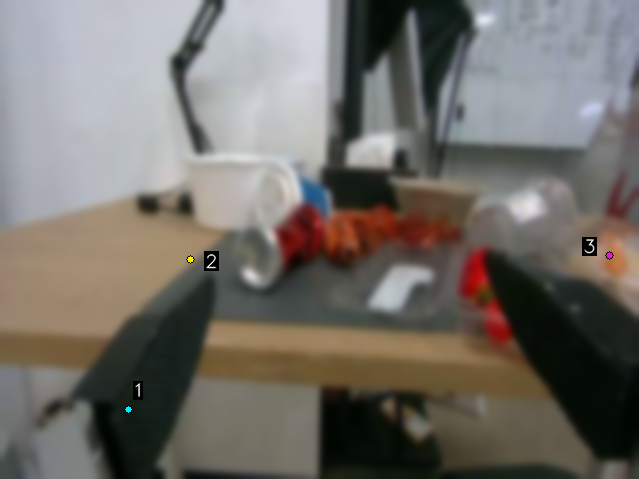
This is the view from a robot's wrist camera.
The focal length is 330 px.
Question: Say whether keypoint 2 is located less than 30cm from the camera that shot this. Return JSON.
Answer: {"result": false}

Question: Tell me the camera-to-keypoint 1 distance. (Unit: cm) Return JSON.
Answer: {"result_cm": 6.8}

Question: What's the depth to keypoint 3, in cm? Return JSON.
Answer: {"result_cm": 30.6}

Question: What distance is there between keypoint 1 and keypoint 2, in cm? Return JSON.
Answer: {"result_cm": 34.9}

